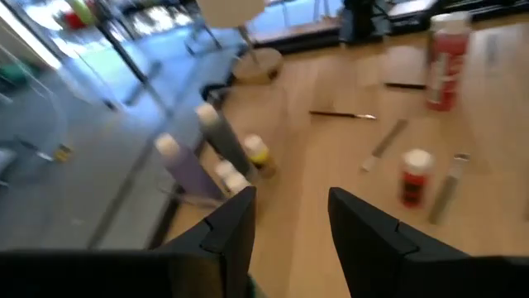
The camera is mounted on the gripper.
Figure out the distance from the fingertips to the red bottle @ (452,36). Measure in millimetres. 436 mm
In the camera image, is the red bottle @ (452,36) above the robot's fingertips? yes
